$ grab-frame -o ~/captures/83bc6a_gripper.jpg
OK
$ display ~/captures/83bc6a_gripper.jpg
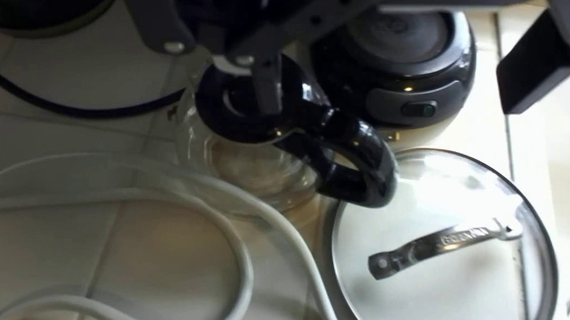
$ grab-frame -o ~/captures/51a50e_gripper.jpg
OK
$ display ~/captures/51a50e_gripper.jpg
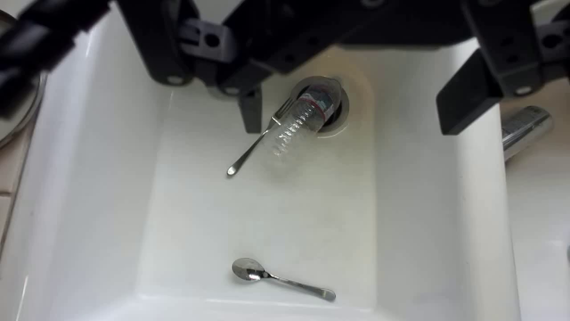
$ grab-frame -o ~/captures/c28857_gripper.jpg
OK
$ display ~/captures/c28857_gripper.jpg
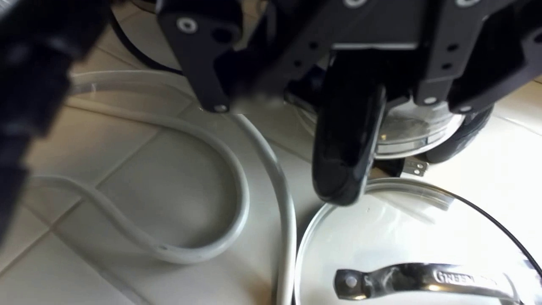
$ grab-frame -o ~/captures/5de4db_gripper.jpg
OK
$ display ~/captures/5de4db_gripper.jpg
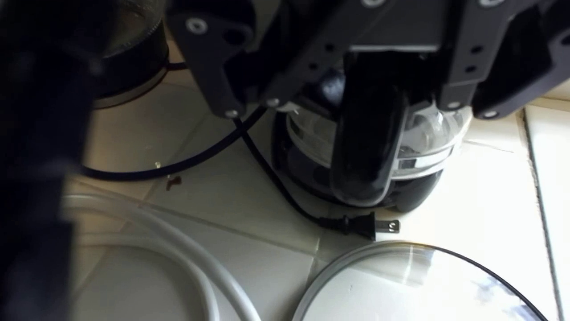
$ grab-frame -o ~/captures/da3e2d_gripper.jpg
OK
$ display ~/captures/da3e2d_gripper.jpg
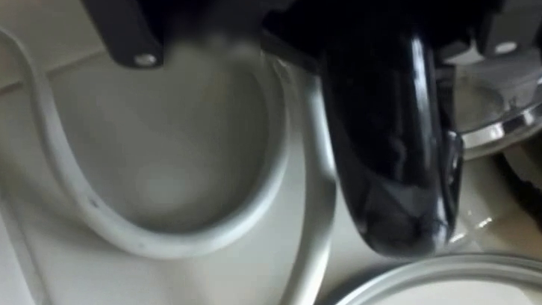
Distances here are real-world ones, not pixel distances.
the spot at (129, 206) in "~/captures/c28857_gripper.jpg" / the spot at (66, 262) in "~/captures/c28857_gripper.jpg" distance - 6.8 cm
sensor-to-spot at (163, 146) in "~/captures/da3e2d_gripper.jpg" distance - 24.6 cm
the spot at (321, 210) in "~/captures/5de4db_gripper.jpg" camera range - 33.3 cm
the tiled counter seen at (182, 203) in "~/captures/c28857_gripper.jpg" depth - 31.1 cm
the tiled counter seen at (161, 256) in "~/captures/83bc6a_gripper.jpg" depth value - 29.8 cm
